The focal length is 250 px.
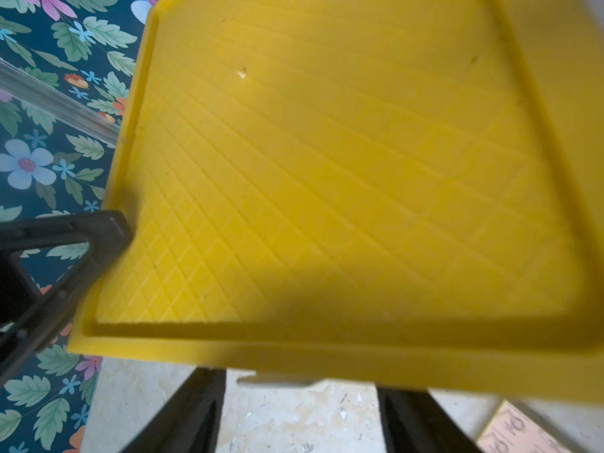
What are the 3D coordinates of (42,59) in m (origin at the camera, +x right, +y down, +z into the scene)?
(-0.452, -0.270, 0.417)

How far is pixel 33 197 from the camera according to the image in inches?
18.81

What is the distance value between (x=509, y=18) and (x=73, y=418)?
0.796m

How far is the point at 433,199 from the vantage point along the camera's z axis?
2.41 inches

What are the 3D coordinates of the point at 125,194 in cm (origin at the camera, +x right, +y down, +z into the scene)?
(-9.3, -1.6, 13.0)

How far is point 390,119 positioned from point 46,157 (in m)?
0.699

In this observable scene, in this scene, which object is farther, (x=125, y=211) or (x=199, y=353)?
(x=125, y=211)

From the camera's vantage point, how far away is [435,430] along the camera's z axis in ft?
0.202

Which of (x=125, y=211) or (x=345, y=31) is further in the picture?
(x=125, y=211)

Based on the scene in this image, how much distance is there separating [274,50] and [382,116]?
0.056 m

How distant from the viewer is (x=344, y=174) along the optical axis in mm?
72

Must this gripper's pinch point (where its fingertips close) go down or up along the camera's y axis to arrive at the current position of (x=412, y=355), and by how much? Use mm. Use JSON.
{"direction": "up", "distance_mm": 24}

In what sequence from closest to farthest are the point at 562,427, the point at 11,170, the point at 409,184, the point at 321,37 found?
the point at 409,184 < the point at 321,37 < the point at 562,427 < the point at 11,170

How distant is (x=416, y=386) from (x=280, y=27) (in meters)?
0.119

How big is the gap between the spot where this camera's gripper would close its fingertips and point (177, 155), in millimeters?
97

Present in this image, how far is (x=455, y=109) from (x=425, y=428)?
0.073m

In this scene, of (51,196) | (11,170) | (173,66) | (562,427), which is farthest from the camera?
(51,196)

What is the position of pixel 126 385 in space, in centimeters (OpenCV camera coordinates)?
(-30.2, 25.4, 42.8)

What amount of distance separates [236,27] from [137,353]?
134 mm

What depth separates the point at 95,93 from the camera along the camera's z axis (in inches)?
18.99

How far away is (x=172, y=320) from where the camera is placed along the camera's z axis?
0.300 ft

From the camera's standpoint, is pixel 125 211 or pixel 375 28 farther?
pixel 125 211

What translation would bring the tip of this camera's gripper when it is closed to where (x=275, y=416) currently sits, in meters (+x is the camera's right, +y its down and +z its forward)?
(-0.027, 0.151, 0.192)

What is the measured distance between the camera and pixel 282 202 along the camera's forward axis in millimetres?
81

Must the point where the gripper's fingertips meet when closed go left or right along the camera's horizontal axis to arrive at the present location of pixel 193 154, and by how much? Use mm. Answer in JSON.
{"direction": "left", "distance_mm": 44}

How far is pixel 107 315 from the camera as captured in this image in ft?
0.362

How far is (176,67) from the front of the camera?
0.431 feet
